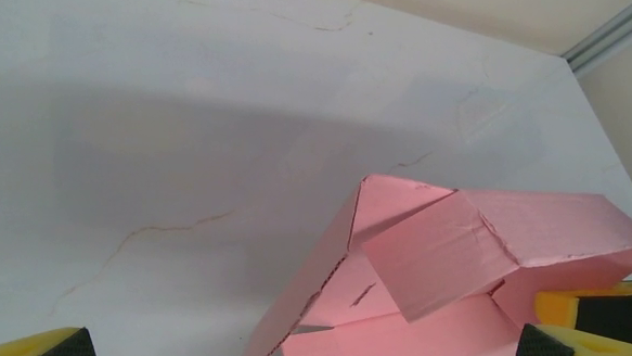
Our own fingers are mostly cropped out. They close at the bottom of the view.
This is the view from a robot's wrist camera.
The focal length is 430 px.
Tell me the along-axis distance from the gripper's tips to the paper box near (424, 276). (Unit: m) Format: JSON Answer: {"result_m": 0.050}
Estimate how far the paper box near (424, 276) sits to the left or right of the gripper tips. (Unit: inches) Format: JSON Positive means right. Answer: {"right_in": 1.6}
